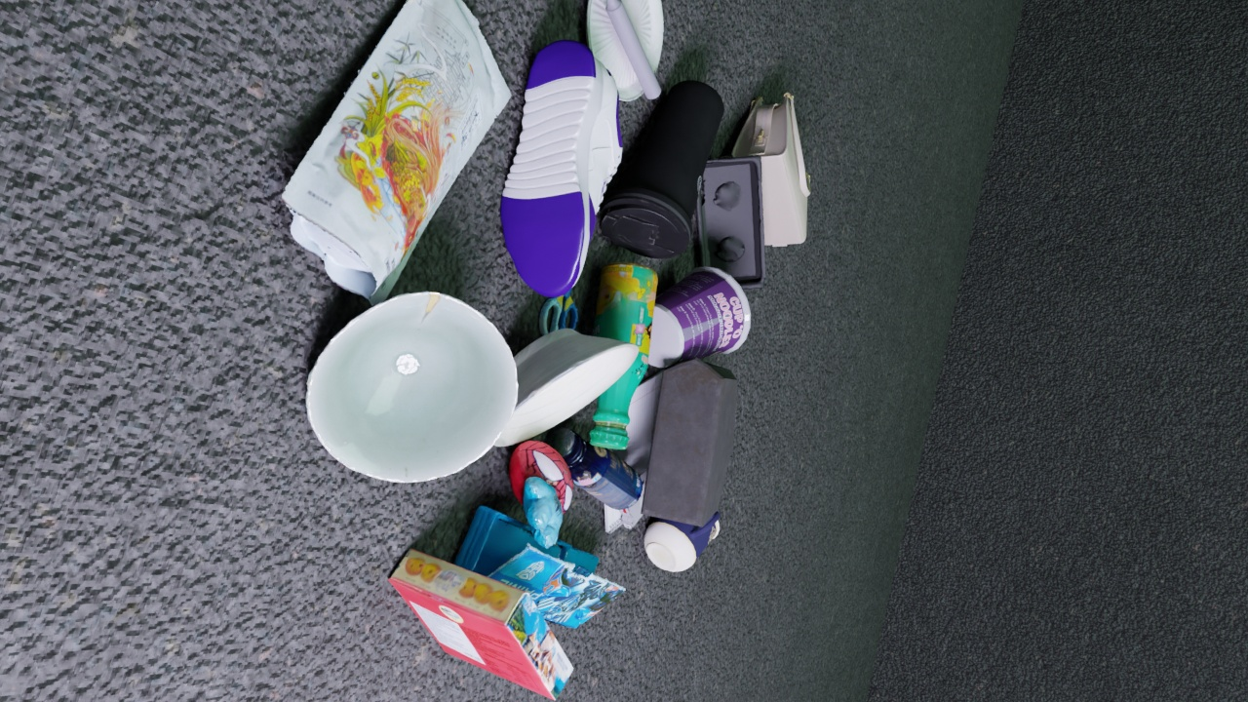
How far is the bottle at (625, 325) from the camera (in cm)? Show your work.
Edges: (630, 264), (609, 450)
Physical size across the view ≈ 21.5 cm
Apparent size = √((630 - 609)² + (450 - 264)²) = 187 px
Focal length ≈ 890 px
Distance = focal length · physical size / apparent size = 890 · 21.5 / 187 = 102.3 cm
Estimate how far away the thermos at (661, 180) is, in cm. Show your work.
Edges: (687, 80), (642, 255)
Physical size across the view ≈ 21.3 cm
Apparent size = √((687 - 642)² + (255 - 80)²) = 181 px
Distance = focal length · physical size / apparent size = 890 · 21.3 / 181 = 104.7 cm
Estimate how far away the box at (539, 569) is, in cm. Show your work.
Edges: (471, 522), (623, 592)
Physical size across the view ≈ 18.5 cm
Apparent size = √((623 - 471)² + (592 - 522)²) = 167 px
Distance = focal length · physical size / apparent size = 890 · 18.5 / 167 = 98.6 cm
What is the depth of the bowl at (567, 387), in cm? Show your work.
Edges: (495, 445), (634, 345)
Physical size across the view ≈ 17.5 cm
Apparent size = √((634 - 495)² + (445 - 345)²) = 171 px
Distance = focal length · physical size / apparent size = 890 · 17.5 / 171 = 91.1 cm
